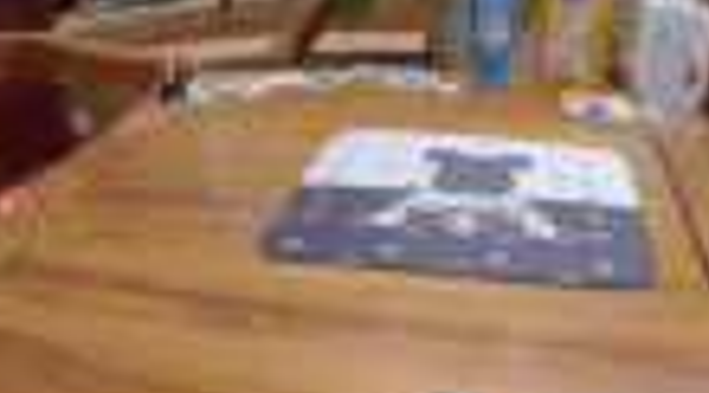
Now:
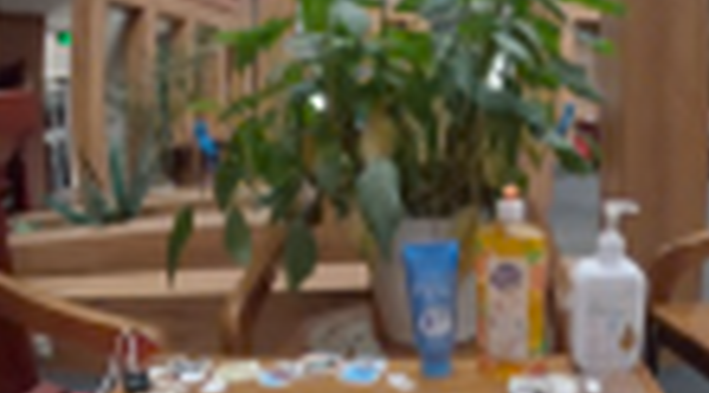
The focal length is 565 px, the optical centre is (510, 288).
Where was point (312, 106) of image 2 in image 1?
out of view
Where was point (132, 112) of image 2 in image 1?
out of view
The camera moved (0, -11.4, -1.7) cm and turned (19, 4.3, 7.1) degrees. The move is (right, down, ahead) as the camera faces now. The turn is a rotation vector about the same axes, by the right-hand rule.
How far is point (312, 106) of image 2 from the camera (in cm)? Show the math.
In image 1: out of view, so can't triangulate
Estimated depth ≈ 99.9 cm
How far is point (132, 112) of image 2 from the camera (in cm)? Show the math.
In image 1: out of view, so can't triangulate
Estimated depth ≈ 459.1 cm
